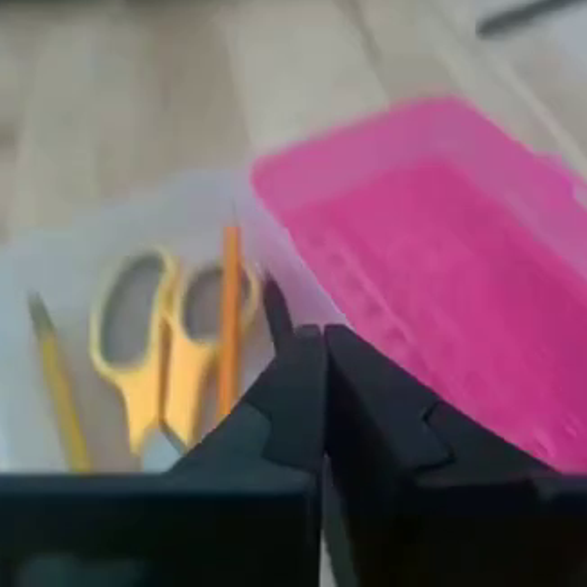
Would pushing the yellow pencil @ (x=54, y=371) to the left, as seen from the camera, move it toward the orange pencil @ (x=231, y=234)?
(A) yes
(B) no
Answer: B
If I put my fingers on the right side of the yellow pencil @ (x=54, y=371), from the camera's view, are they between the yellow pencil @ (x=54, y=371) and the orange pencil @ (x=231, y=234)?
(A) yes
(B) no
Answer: A
